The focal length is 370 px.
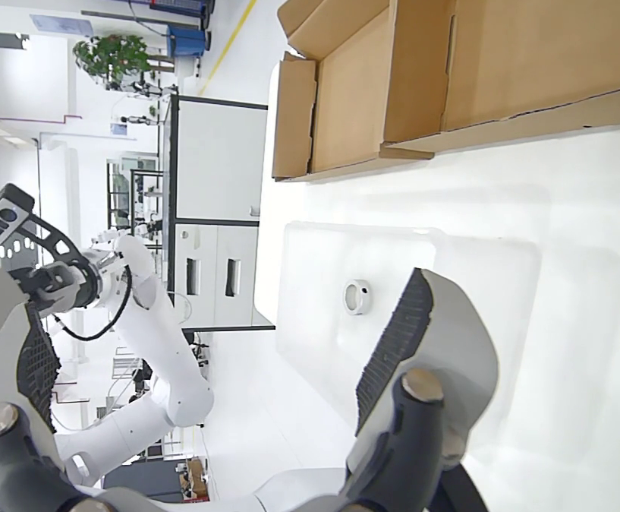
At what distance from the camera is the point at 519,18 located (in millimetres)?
339

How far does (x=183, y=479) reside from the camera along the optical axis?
438.7cm

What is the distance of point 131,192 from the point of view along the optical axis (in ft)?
17.059

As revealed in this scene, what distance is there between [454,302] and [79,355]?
630.7 cm

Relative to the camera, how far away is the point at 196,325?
3.677 feet

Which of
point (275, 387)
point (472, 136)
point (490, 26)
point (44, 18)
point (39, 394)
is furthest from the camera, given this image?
point (44, 18)

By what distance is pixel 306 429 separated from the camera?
2.265 metres

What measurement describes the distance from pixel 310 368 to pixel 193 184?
683mm

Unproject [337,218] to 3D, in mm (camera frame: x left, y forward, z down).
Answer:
(-35, 599, -57)

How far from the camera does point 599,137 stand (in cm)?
28.4

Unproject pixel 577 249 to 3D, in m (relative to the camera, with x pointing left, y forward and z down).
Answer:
(-0.189, 0.294, -0.004)

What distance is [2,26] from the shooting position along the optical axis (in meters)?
3.519

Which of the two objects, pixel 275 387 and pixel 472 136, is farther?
pixel 275 387

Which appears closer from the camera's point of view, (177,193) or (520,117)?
(520,117)

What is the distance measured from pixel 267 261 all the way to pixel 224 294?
13.05 inches

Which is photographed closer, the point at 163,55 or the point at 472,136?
the point at 472,136

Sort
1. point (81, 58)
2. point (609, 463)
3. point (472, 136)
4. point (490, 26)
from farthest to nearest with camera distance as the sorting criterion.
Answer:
1. point (81, 58)
2. point (490, 26)
3. point (472, 136)
4. point (609, 463)

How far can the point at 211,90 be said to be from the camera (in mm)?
4278

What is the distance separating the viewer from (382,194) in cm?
50.2

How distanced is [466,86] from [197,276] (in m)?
0.915

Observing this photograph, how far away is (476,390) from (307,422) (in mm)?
2417

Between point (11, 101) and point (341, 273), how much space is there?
666.2 centimetres

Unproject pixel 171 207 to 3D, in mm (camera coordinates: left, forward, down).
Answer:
(426, 1054, -146)
